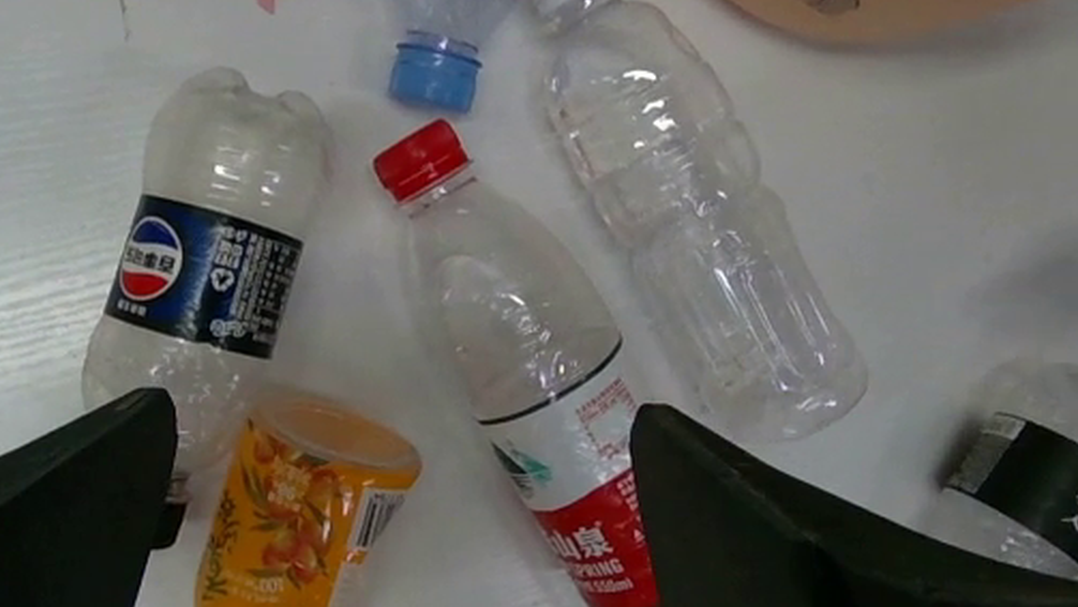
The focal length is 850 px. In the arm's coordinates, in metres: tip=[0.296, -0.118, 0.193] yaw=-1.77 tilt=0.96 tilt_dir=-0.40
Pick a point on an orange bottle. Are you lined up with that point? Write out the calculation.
Orange bottle: pixel (320, 477)
Where the gripper would land if it went straight down: (286, 383)
Error right in the image ≈ 0.003 m
Error up in the image ≈ -0.027 m
Image right, in the arm's axes = (cos(yaw), sin(yaw)) = (cos(-1.77), sin(-1.77)) = (-0.198, -0.980)
Image up, in the arm's axes = (-sin(yaw), cos(yaw)) = (0.980, -0.198)
Move = error right × image right + error up × image up = 0.003 × (-0.198, -0.980) + (-0.027) × (0.980, -0.198) = (-0.027, 0.002) m
Goal = tip + move = (0.296, -0.118) + (-0.027, 0.002) = (0.269, -0.116) m
Length of the move = √((-0.027)² + 0.002²) = 0.027 m
Lined up (within 0.02 m)? 0.027 ≥ 0.02, so no
